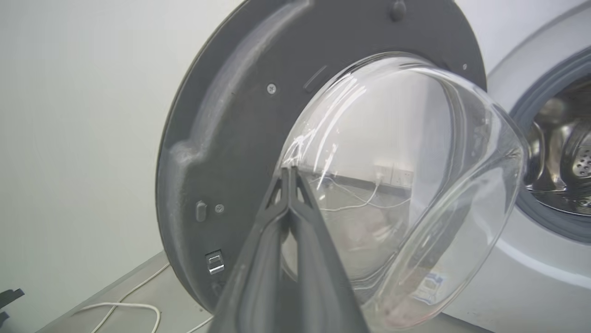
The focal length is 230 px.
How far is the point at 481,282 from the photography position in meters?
0.470

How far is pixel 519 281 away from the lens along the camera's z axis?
42.9 cm

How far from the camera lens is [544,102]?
0.346m

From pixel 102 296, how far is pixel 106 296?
0.015m

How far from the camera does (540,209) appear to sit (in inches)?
15.68

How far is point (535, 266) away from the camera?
1.341 feet

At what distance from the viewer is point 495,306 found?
18.47 inches

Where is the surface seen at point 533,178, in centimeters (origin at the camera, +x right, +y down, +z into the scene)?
(43.6, 3.2, 39.3)

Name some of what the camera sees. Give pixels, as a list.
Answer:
- washing machine door (406,184)

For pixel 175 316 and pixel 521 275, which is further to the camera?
pixel 175 316

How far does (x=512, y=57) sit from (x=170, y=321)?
997mm

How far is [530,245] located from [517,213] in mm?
69

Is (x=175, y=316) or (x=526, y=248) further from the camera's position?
(x=175, y=316)

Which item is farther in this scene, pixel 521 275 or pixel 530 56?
pixel 521 275

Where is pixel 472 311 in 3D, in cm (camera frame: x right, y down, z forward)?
(41.3, 34.9, 50.2)

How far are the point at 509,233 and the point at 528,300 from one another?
153mm

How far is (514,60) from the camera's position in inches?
13.51

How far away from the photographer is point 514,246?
16.78 inches
